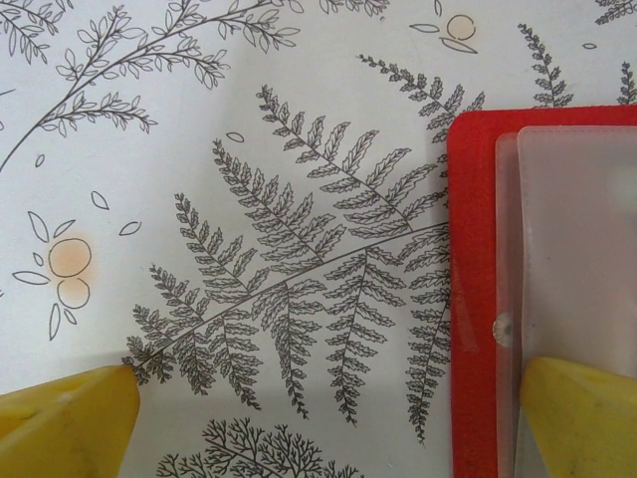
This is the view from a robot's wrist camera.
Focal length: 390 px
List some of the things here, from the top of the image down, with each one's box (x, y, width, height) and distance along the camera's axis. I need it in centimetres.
red felt mat: [448, 106, 189, 372]; 9.8 cm
clear plastic pouch: [494, 126, 143, 352]; 9.2 cm

